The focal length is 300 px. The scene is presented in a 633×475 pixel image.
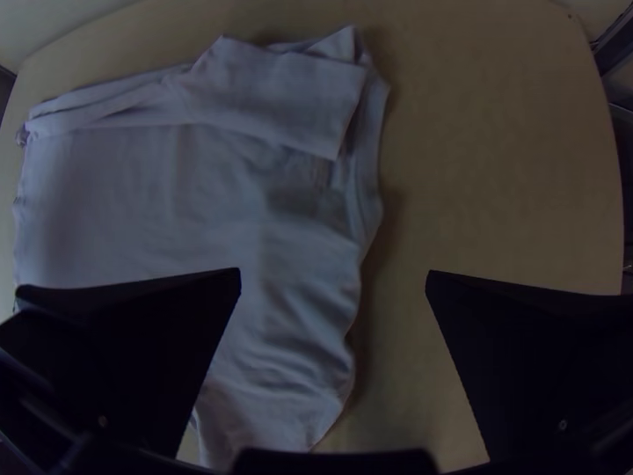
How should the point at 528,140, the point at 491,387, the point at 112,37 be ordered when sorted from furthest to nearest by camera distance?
the point at 112,37 → the point at 528,140 → the point at 491,387

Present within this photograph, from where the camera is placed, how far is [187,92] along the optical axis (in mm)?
276

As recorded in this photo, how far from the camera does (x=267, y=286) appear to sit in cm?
28.0

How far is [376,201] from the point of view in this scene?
0.26 meters

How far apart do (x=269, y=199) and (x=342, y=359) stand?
16.5cm

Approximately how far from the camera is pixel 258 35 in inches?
11.40

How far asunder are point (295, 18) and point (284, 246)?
26.3 cm

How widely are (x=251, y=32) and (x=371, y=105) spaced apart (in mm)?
177

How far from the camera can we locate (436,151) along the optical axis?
262 millimetres

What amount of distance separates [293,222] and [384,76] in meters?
0.17

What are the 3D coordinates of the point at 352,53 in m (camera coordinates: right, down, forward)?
(0.034, -0.181, 0.256)

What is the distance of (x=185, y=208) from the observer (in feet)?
0.96

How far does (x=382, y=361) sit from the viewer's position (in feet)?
0.87

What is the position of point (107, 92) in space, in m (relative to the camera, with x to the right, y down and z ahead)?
(-0.295, -0.187, 0.309)

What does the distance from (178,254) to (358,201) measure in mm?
190

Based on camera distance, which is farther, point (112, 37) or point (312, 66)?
point (112, 37)

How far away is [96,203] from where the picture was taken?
0.31m

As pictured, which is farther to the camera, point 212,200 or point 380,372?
point 212,200

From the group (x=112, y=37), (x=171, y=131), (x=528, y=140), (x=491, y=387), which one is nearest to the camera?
(x=491, y=387)

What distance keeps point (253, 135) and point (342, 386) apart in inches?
10.06

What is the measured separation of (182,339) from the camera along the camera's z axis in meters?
0.07

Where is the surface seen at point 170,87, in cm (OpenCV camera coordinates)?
(-16.6, -16.0, 27.7)
